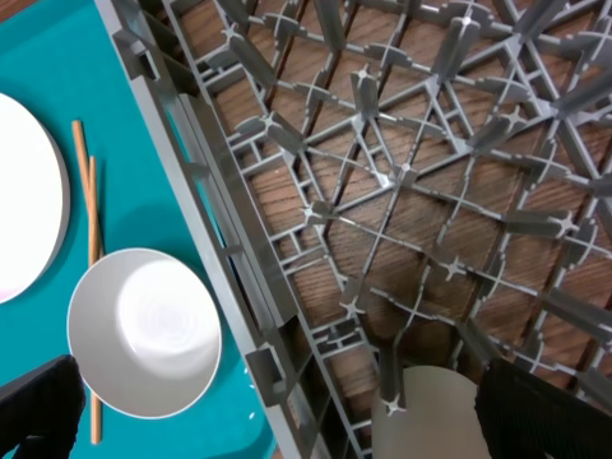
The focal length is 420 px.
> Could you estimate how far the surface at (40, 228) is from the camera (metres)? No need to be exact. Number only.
0.34
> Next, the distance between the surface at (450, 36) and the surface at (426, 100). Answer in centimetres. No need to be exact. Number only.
7
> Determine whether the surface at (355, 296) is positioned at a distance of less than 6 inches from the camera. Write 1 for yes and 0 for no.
0
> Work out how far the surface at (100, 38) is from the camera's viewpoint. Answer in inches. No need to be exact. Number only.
13
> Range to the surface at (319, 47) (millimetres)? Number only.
296
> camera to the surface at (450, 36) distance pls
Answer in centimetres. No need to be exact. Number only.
21
